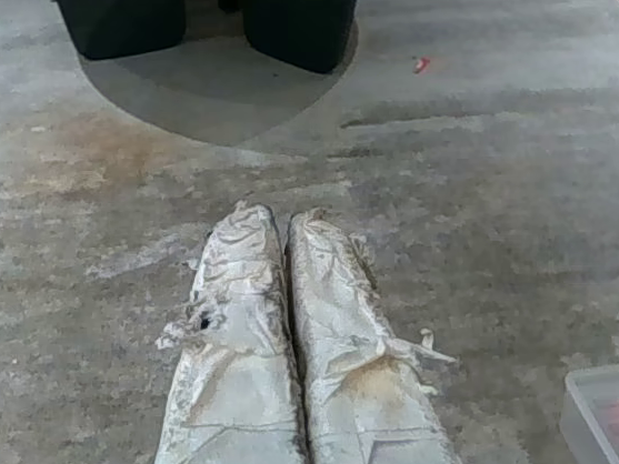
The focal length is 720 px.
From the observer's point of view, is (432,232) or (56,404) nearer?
(56,404)

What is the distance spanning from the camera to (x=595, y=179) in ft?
3.998

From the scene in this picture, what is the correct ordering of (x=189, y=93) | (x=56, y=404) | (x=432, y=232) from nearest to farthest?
(x=56, y=404)
(x=432, y=232)
(x=189, y=93)

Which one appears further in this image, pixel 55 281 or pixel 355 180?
pixel 355 180

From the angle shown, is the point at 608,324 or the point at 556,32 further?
the point at 556,32

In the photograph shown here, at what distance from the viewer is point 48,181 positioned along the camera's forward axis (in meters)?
1.183

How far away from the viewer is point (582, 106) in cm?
139.3

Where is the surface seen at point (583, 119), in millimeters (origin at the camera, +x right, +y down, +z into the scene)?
(483, -198, 1359)

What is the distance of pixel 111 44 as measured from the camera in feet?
4.879

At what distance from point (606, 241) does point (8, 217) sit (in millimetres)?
917

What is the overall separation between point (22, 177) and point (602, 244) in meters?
0.929

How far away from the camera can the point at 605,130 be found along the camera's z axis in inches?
52.55

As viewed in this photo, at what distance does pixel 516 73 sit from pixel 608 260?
1.771 feet

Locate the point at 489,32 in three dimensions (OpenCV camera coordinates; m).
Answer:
(0.378, -0.424, 1.621)

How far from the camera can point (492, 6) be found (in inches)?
67.73

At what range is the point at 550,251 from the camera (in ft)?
3.553

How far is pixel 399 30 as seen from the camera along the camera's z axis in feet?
5.311

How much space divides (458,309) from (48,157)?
0.747 meters

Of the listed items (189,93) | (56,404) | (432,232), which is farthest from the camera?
(189,93)

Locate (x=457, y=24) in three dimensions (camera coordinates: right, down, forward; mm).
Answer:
(316, -450, 1648)

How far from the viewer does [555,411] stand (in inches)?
34.30

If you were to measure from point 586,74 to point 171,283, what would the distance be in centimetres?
94.6

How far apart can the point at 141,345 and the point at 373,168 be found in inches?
20.35
